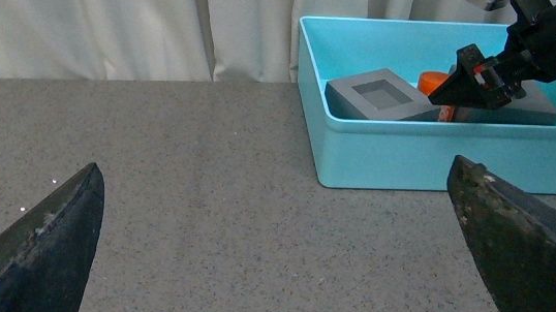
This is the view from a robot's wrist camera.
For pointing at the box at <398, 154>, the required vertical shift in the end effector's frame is down.
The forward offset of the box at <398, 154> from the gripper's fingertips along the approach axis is 25 centimetres.
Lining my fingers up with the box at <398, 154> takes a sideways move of 16 centimetres to the right.
